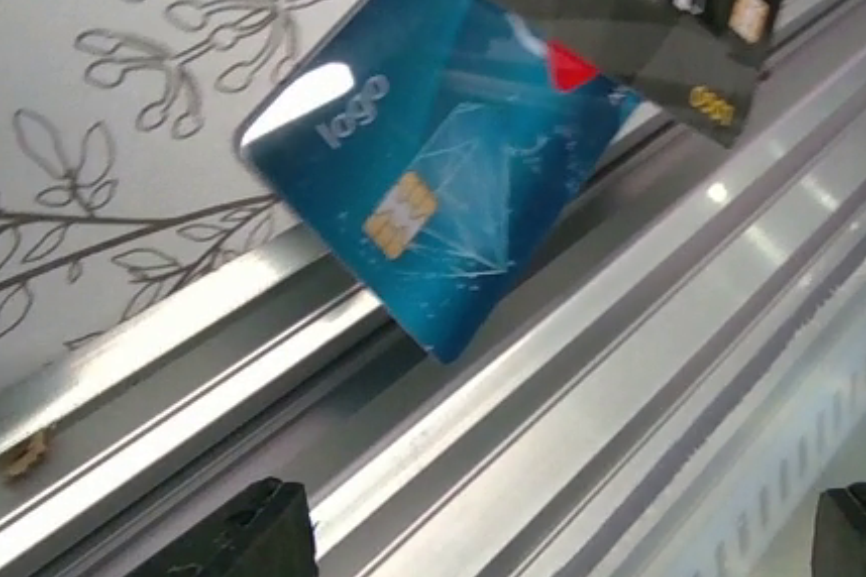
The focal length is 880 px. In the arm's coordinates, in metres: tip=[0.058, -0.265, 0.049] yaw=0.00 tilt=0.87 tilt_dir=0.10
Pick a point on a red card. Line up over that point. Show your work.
Red card: pixel (562, 57)
Going straight down, the gripper lands at: (322, 385)
Gap right in the image ≈ 0.049 m
Gap up in the image ≈ 0.039 m
Image right, in the arm's axes = (cos(yaw), sin(yaw)) = (cos(0.00), sin(0.00)) = (1.000, 0.000)
Image up, in the arm's axes = (-sin(yaw), cos(yaw)) = (0.000, 1.000)
Move = gap right × image right + gap up × image up = 0.049 × (1.000, 0.000) + 0.039 × (0.000, 1.000) = (0.049, 0.039) m
Target = tip + move = (0.058, -0.265) + (0.049, 0.039) = (0.107, -0.226) m
Distance to move = √(0.049² + 0.039²) = 0.063 m
Lined up to begin with (within 0.02 m)? 0.063 ≥ 0.02, so no
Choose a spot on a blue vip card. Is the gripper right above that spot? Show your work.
Blue vip card: pixel (418, 142)
Going straight down, the gripper lands at: (322, 385)
Gap right in the image ≈ 0.019 m
Gap up in the image ≈ 0.031 m
Image right, in the arm's axes = (cos(yaw), sin(yaw)) = (cos(0.00), sin(0.00)) = (1.000, 0.000)
Image up, in the arm's axes = (-sin(yaw), cos(yaw)) = (0.000, 1.000)
Move = gap right × image right + gap up × image up = 0.019 × (1.000, 0.000) + 0.031 × (0.000, 1.000) = (0.019, 0.031) m
Target = tip + move = (0.058, -0.265) + (0.019, 0.031) = (0.077, -0.234) m
Distance to move = √(0.019² + 0.031²) = 0.036 m
Lined up (within 0.02 m)? 0.036 ≥ 0.02, so no
